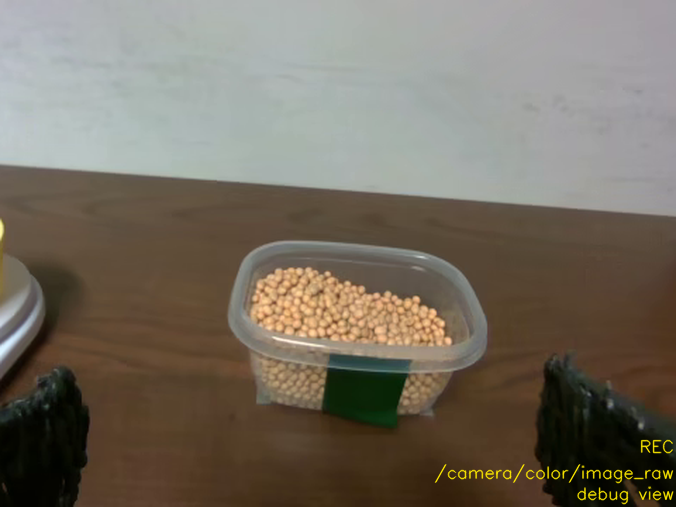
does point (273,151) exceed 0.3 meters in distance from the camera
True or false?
true
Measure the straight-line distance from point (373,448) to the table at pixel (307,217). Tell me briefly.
Roughly 0.306 meters.
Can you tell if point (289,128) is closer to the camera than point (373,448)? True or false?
false
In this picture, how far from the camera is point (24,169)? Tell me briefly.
0.586 meters, roughly.
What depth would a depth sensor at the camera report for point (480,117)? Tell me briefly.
0.565 meters.
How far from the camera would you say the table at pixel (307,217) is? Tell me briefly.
Roughly 0.534 meters.
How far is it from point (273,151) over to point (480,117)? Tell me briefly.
Best guess: 0.257 meters.
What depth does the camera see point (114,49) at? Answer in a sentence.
That's 0.510 meters.
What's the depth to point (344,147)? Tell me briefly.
Looks like 0.579 meters.
